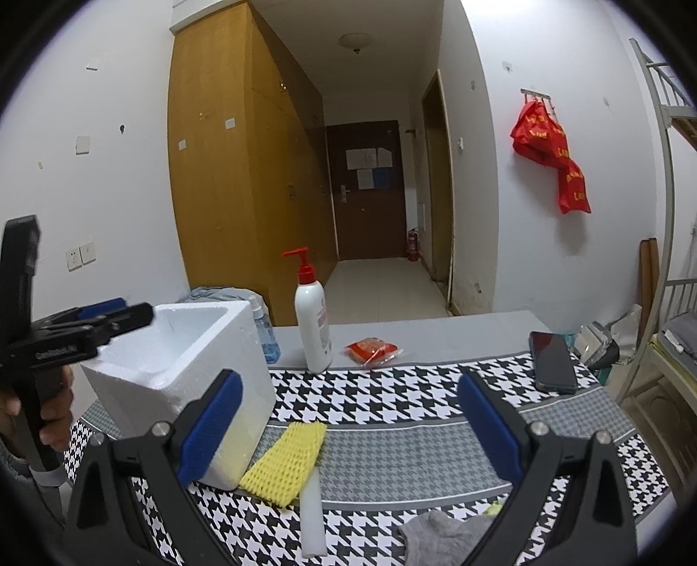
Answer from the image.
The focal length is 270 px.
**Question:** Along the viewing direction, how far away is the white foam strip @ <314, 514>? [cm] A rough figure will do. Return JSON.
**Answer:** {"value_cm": 19}

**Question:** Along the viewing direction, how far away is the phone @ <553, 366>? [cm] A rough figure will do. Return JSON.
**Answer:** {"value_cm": 33}

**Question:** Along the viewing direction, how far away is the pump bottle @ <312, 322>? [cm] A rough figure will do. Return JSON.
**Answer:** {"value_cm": 39}

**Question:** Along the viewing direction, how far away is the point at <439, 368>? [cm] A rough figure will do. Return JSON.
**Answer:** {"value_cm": 40}

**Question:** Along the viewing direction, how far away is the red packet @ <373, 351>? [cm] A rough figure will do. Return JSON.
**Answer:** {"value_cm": 43}

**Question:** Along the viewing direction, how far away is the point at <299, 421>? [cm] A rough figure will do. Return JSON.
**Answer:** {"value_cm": 33}

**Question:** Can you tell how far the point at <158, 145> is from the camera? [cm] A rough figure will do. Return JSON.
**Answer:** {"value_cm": 112}

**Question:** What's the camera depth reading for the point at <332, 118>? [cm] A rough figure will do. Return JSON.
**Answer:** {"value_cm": 323}

